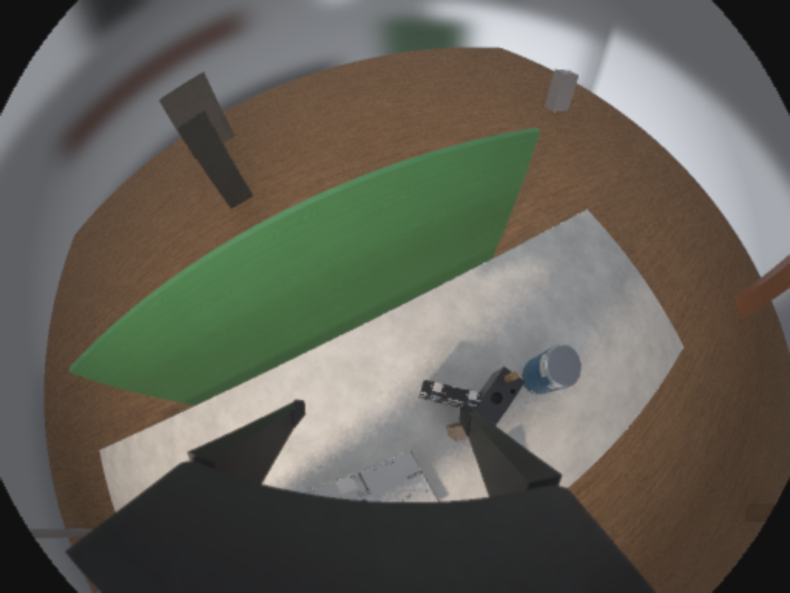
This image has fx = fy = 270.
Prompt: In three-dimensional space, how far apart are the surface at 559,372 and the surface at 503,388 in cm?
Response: 9.4

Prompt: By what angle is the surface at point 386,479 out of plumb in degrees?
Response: 90

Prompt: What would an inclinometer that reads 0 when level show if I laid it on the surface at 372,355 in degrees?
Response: 0

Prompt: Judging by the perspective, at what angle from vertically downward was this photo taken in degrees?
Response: 25

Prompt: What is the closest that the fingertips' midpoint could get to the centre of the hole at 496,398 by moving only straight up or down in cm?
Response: 15.6

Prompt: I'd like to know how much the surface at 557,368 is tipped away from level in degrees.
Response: 1

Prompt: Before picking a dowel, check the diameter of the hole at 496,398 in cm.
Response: 2.1

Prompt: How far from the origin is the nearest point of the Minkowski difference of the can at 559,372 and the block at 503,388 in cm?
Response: 2.3

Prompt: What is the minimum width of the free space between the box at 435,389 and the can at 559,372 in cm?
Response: 11.4

